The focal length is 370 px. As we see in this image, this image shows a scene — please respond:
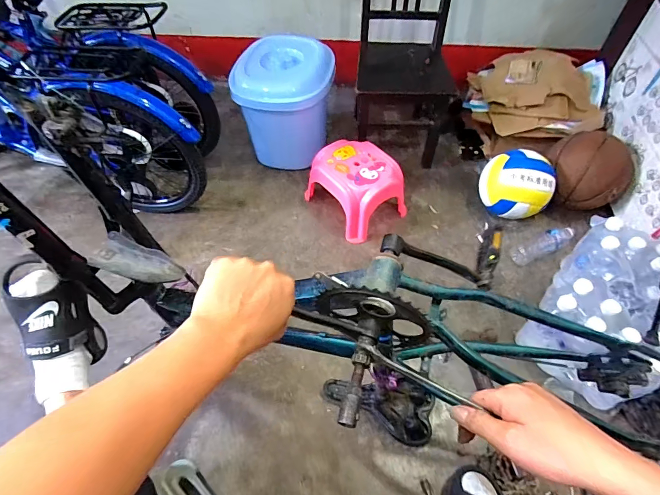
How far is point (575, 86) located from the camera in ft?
4.06

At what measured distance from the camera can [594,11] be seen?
1211mm

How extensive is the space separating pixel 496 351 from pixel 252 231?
786 millimetres

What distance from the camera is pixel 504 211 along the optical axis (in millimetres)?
1120

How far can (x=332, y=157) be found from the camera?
1125 mm

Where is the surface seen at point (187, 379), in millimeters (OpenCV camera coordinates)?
(-105, 97, 274)

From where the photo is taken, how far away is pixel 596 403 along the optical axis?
857mm

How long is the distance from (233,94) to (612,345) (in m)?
1.11

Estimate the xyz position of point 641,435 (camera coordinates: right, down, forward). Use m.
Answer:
(0.687, 0.414, 0.822)

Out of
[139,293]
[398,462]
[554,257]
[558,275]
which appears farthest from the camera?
[554,257]

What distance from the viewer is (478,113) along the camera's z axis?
130.4 centimetres

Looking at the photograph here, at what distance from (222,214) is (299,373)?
583 millimetres

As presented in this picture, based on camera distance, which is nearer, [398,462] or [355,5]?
[398,462]

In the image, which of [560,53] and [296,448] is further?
[560,53]

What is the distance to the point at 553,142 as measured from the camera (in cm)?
117.1

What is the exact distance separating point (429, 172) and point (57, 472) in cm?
125.9

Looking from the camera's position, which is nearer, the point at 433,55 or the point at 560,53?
the point at 433,55

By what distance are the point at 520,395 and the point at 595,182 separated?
972 mm

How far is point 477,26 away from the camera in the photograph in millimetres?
1416

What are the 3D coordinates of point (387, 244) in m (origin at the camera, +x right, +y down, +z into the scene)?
(0.078, -0.004, 0.500)

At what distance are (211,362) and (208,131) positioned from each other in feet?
3.53

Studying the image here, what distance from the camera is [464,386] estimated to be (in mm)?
861

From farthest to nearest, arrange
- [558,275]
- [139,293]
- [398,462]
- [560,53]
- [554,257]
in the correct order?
[560,53], [554,257], [558,275], [398,462], [139,293]
